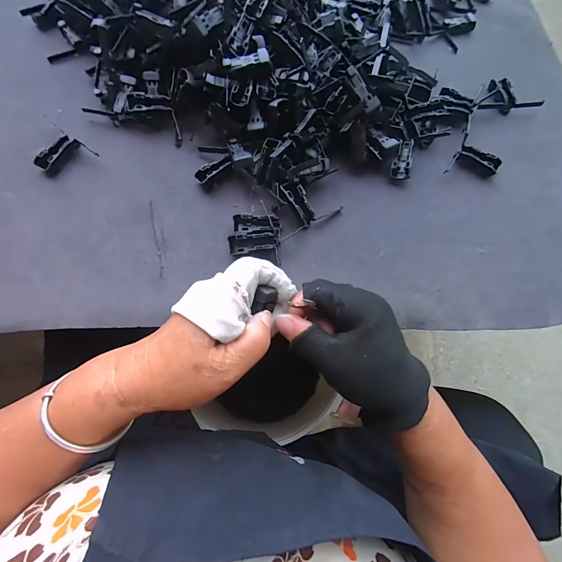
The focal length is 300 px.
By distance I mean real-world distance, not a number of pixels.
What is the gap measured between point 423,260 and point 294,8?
0.296m

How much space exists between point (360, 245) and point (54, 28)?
493 mm

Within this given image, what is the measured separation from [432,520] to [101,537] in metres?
0.236

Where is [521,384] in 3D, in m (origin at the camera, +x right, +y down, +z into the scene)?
(0.629, 0.270, 0.799)

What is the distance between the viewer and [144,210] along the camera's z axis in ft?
1.060

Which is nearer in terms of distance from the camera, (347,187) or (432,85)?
(347,187)

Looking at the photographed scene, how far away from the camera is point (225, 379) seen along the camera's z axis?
0.626 feet

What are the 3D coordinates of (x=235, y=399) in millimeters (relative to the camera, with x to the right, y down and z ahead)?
(-92, 237, 613)

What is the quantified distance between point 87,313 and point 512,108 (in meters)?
0.542

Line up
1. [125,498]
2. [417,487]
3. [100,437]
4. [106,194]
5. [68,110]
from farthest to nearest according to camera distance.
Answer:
[68,110]
[106,194]
[417,487]
[100,437]
[125,498]

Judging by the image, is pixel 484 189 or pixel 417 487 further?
pixel 484 189

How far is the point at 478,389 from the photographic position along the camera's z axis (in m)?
0.784

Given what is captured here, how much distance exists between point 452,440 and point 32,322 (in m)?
0.368

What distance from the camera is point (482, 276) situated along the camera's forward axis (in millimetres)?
315

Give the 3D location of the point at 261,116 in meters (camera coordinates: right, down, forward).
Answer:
(-0.021, -0.178, 0.330)

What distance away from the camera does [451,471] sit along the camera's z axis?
0.724ft

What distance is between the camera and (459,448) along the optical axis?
0.227 meters

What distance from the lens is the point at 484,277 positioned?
0.315m

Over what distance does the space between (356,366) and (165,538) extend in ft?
0.481

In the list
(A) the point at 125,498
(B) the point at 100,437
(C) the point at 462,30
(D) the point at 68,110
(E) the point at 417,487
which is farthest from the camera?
(C) the point at 462,30

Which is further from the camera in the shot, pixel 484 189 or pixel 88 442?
pixel 484 189

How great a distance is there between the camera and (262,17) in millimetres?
324

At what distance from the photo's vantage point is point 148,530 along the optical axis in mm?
168
